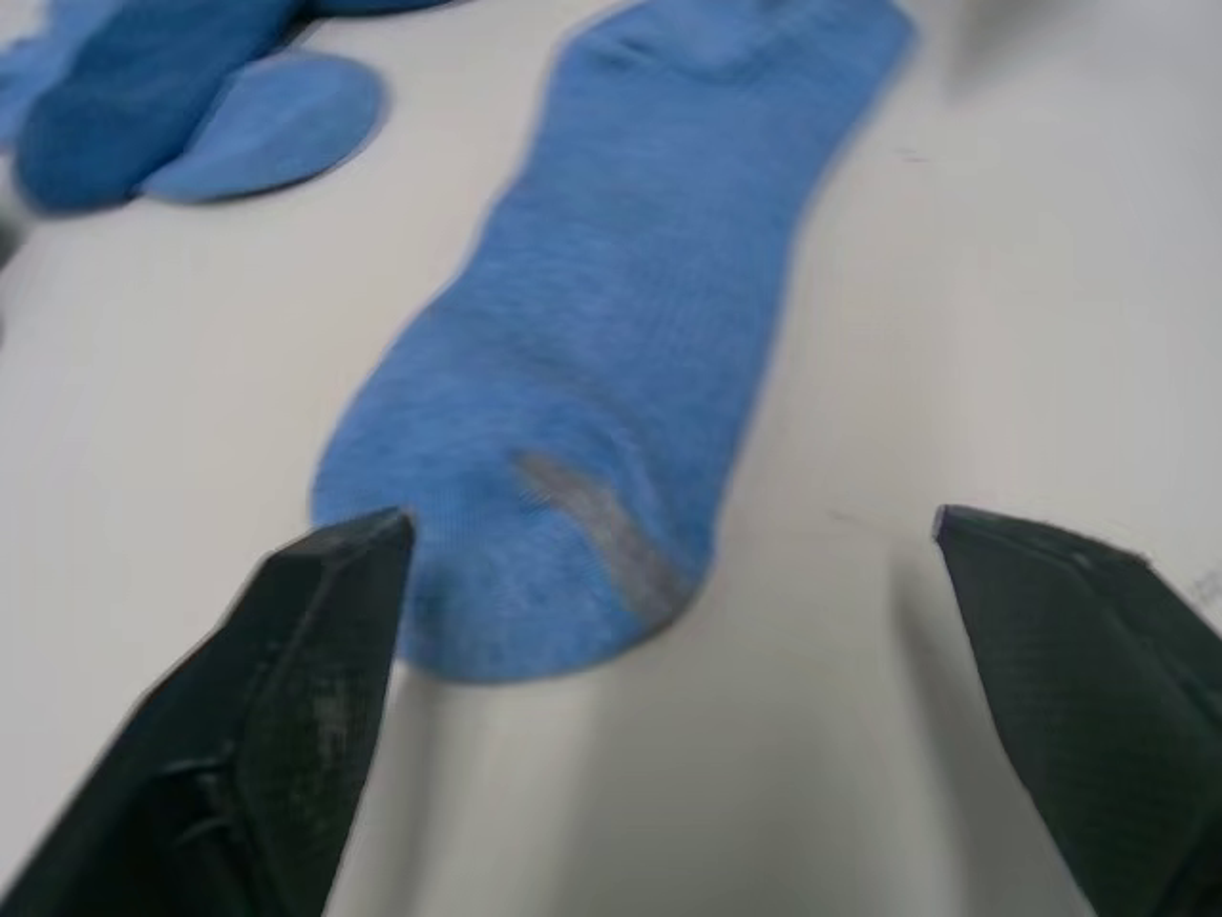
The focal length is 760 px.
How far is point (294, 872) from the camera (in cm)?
6.3
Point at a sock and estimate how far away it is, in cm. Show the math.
Location: (294, 113)
Edges: (160, 169), (378, 81)
Size in the image = sqrt((378 - 160)**2 + (169 - 81)**2) = 235 px
Physical size ~ 7.3 cm
Distance = focal length * physical size / size in the image = 760 * 7.3 / 235 = 23.6 cm
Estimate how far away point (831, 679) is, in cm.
10.7
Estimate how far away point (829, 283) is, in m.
0.15
